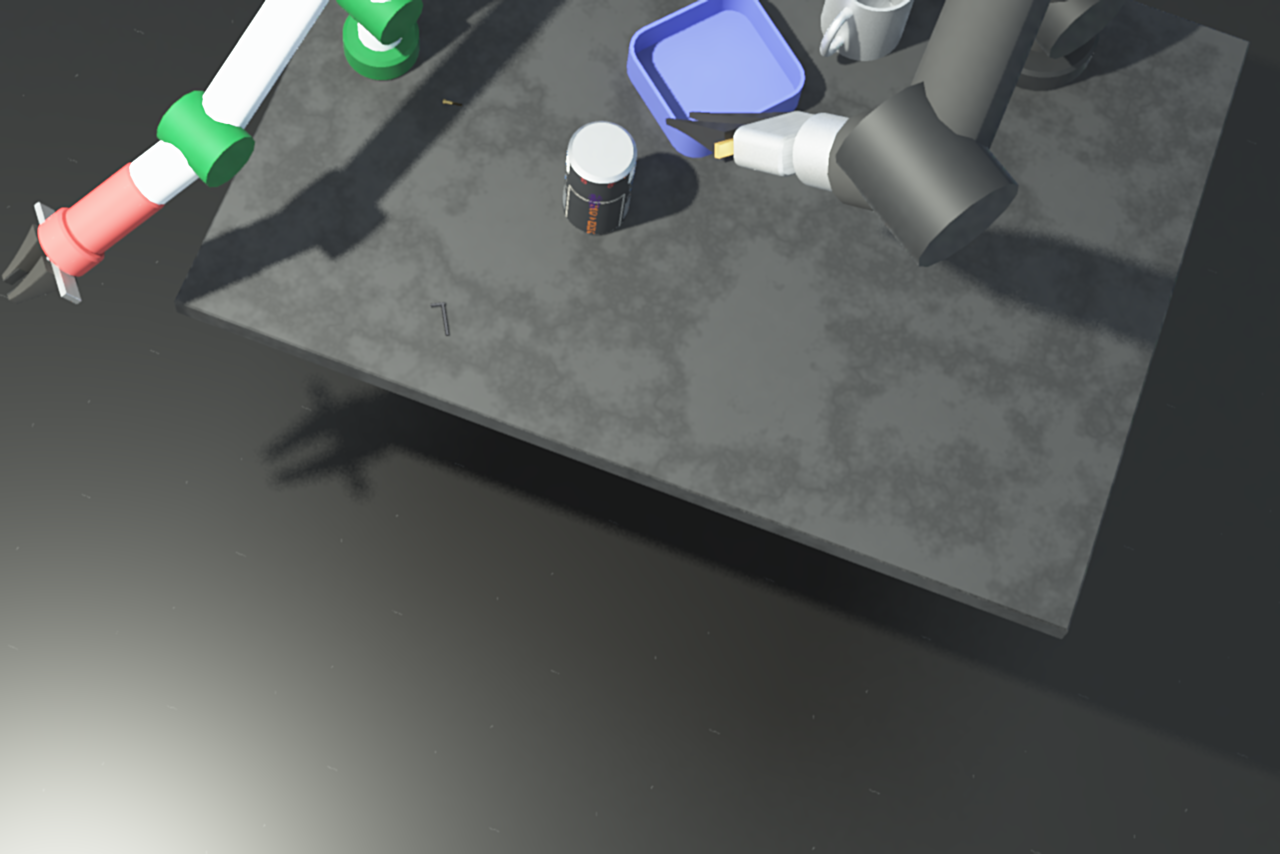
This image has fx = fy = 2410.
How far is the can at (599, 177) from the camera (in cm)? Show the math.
Real size ≈ 6.3 cm
Edges: (566, 173), (632, 182)
Apparent size = sqrt((632 - 566)^2 + (182 - 173)^2) = 67 px
Depth = focal length * real size / apparent size = 2410 * 6.3 / 67 = 226.6 cm
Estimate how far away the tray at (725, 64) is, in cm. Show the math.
Real size ≈ 15.8 cm
Edges: (648, 105), (781, 36)
Apparent size = sqrt((781 - 648)^2 + (105 - 36)^2) = 150 px
Depth = focal length * real size / apparent size = 2410 * 15.8 / 150 = 253.9 cm
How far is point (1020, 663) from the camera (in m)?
2.916
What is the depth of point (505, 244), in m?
2.385
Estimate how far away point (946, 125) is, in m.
1.838
